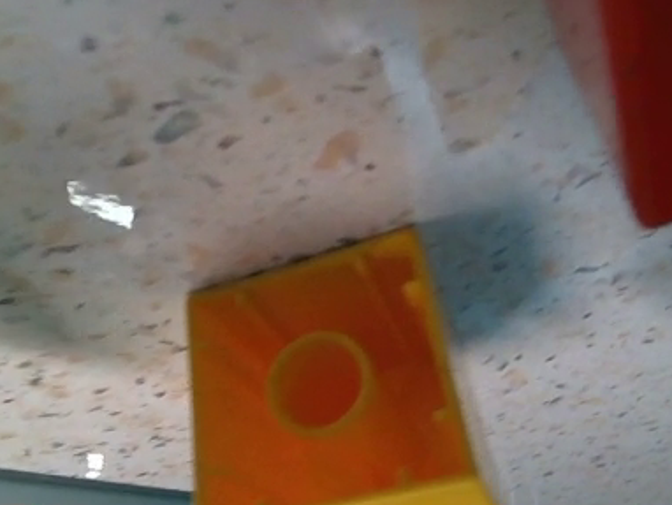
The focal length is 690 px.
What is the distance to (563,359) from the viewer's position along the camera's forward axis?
0.417 feet

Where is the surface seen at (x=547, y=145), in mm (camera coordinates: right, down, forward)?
(23, -11, 75)

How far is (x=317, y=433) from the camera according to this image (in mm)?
77

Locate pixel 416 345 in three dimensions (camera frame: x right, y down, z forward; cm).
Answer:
(0.9, 1.1, 7.8)

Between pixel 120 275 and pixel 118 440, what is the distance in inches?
2.40

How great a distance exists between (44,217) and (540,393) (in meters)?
0.11

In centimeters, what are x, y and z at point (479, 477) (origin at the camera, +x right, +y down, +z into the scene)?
(1.5, 2.3, 6.9)

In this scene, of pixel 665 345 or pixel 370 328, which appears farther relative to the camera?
pixel 665 345

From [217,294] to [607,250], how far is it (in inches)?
2.11

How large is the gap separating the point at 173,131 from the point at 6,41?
0.02m

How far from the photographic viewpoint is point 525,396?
14.2 centimetres

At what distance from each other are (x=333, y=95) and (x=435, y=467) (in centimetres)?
3.8

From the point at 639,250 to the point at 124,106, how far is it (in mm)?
72

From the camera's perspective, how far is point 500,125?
0.07 metres

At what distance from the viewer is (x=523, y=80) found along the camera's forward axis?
0.07m

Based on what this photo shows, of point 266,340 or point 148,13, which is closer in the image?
point 148,13

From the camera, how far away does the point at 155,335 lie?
98 millimetres

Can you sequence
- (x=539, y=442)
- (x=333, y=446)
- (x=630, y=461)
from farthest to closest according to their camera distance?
(x=630, y=461) → (x=539, y=442) → (x=333, y=446)

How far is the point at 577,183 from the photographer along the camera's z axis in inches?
3.21

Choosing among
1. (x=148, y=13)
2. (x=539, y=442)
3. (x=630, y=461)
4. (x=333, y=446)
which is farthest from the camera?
(x=630, y=461)

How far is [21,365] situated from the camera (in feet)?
0.33

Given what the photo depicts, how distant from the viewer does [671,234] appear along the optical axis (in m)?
0.10
